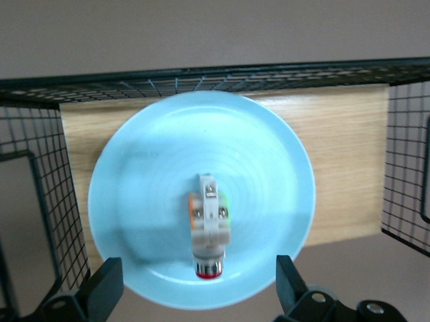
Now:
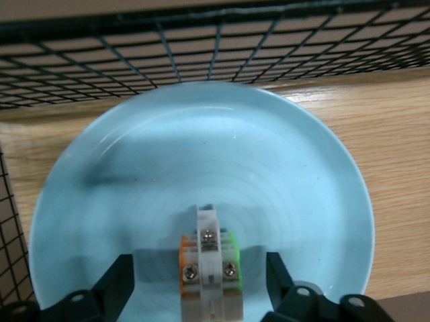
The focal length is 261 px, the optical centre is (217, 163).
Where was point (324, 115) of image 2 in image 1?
[286, 115]
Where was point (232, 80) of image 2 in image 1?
[227, 89]
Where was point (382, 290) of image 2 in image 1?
[322, 237]
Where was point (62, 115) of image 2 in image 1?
[108, 108]
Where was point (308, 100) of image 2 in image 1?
[275, 104]
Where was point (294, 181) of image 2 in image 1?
[265, 159]
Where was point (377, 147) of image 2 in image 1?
[320, 138]
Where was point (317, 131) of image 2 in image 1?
[280, 125]
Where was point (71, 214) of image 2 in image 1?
[113, 177]
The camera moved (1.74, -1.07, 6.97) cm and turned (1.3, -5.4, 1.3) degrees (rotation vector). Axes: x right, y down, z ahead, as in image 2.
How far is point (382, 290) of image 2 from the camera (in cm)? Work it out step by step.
In image 1: (322, 237)
Lens distortion: small
With the camera's turn undone = (322, 237) rotated by (-1.3, 5.4, -1.3) degrees = (354, 244)
Disparity in y = 244 − 290 = -46 px
Pixels from centre = 244 − 163 = 81 px
Depth = (focal length × move down − pixels from centre × move ahead) / disparity = (261 × (-1.07) − 81 × 6.97) / (-46) = (-279.27 − 564.57) / (-46) = -843.84 / (-46) = 18.3 cm
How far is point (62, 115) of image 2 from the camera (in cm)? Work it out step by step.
In image 1: (108, 108)
Lens distortion: small
With the camera's turn undone = (108, 108) rotated by (-1.3, 5.4, -1.3) degrees = (135, 118)
Disparity in x = 135 − 62 = 73 px
Pixels from centre = 135 − 217 = -82 px
Depth = (focal length × move right − pixels from centre × move ahead) / disparity = (261 × 1.74 − (-82) × 6.97) / 73 = (454.14 − (-571.54)) / 73 = 1025.68 / 73 = 14.1 cm
